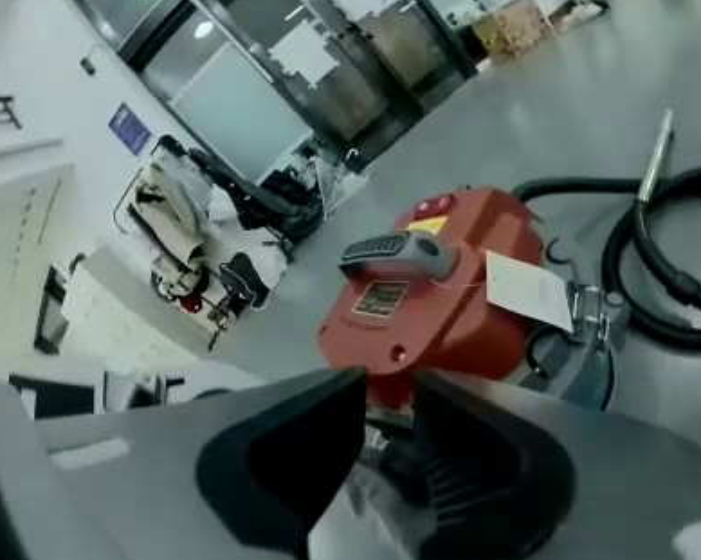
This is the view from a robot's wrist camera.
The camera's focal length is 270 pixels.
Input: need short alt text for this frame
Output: A gripper's dark fingers in front of a red machine with a black hose on a grey floor.
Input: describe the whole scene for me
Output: A red machine with a grey handle and a black hose sits on a smooth grey floor, just beyond the gripper's dark fingers. Behind it are glass doors with paper stuck on them, and a clutter of bags, clothing and other items stands by the white wall. The view is tilted.
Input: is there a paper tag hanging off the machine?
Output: Yes, a white one.
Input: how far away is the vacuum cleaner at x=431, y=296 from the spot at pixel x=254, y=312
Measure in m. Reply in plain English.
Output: They're about 2.286 meters apart.
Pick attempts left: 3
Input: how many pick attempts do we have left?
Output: There are 3 pick attempts left.
